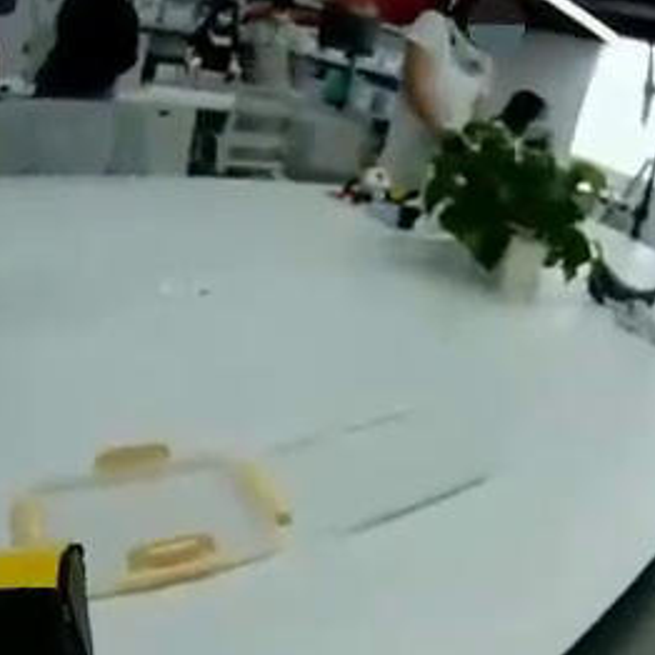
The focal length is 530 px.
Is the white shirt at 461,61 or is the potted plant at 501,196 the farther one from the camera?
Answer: The white shirt.
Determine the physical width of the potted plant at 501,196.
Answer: 0.33 meters.
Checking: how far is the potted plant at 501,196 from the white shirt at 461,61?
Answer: 1.15 meters.
